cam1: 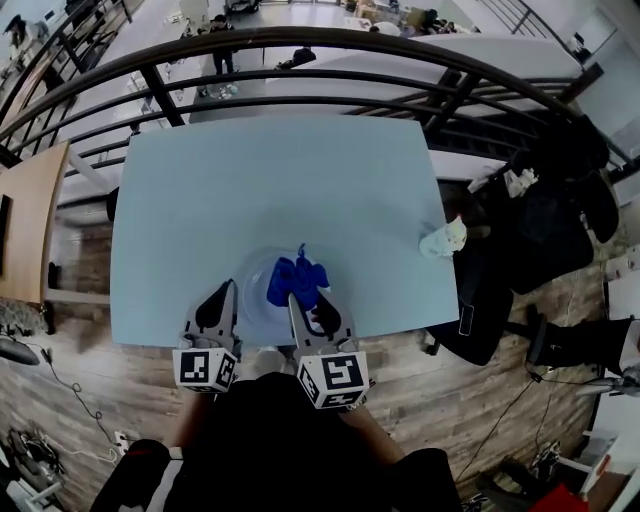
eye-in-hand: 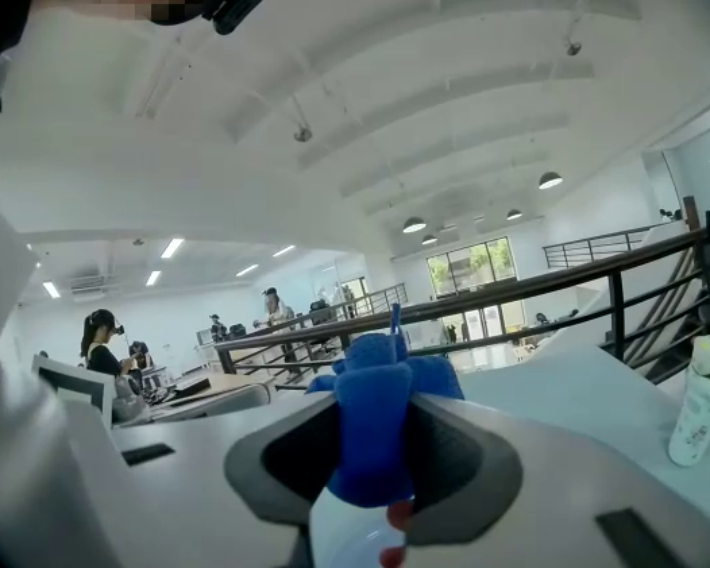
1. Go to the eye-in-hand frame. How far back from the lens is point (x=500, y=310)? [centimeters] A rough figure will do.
653 centimeters
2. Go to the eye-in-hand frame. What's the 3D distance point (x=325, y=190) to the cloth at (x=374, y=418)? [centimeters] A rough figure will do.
492 centimeters
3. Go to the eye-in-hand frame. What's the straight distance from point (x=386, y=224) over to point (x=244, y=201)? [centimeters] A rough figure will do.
475 centimeters
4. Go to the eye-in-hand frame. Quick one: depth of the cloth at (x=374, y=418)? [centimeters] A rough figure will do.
8 centimeters
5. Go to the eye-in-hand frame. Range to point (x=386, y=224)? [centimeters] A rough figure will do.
648 centimeters
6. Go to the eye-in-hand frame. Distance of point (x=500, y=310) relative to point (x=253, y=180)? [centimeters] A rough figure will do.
841 centimeters
